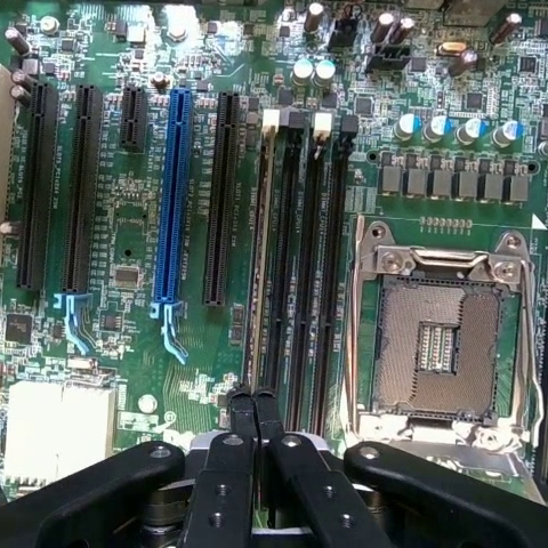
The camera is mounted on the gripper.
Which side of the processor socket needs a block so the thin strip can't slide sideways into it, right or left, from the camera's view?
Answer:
left
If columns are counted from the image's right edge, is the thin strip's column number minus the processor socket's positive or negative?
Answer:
positive
